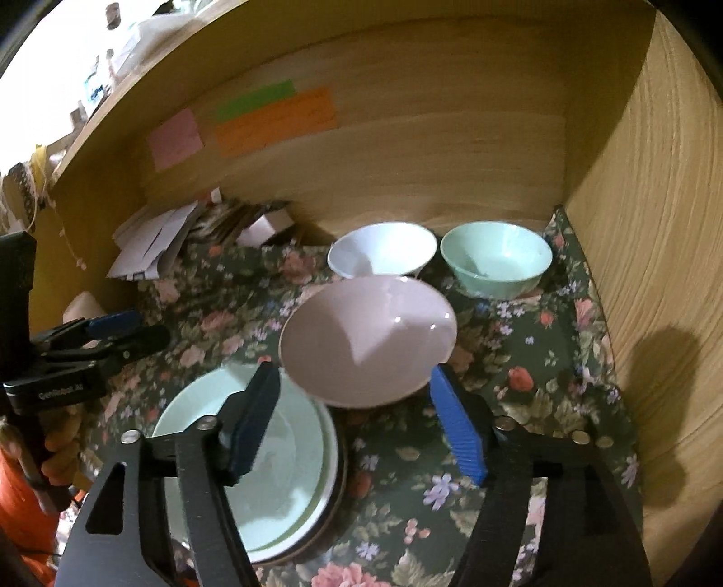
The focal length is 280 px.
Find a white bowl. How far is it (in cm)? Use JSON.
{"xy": [382, 251], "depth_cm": 40.8}
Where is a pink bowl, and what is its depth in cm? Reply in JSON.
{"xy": [368, 339], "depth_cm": 28.8}
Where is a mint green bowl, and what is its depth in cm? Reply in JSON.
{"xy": [497, 260], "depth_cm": 34.8}
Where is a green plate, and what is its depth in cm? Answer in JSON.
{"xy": [289, 465], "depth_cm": 19.0}
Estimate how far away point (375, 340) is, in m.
0.285
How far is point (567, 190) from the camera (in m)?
0.275
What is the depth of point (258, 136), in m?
0.350
